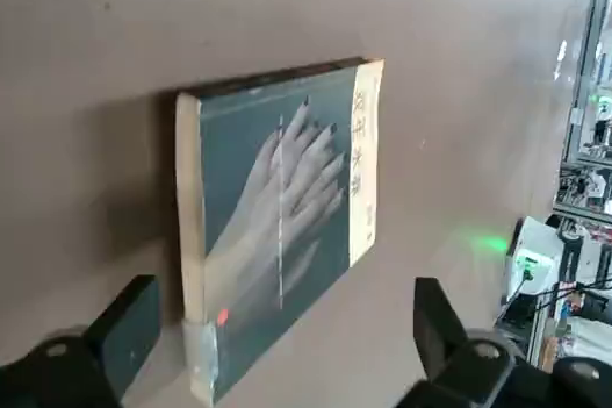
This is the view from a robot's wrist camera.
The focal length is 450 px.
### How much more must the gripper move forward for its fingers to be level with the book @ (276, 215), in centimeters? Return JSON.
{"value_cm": 10.6}

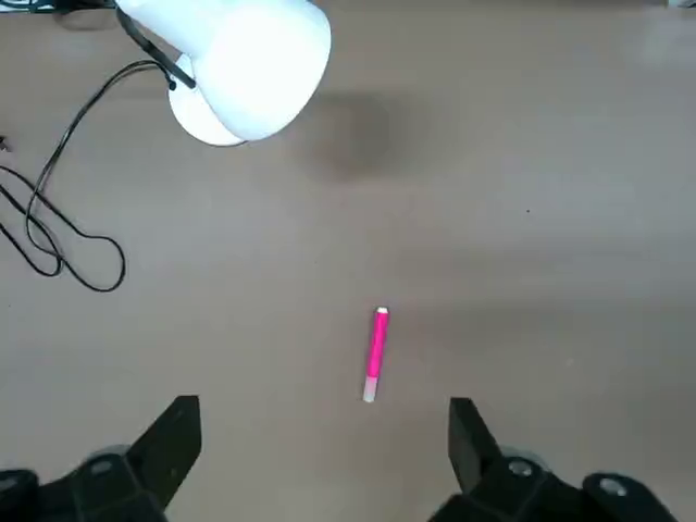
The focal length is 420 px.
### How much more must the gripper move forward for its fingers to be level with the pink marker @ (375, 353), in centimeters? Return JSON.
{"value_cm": 41.3}

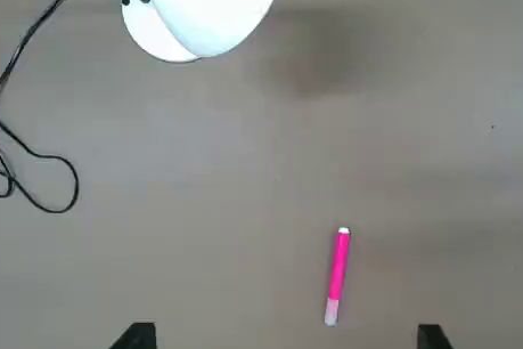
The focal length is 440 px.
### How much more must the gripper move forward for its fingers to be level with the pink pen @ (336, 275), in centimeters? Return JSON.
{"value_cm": 42.4}

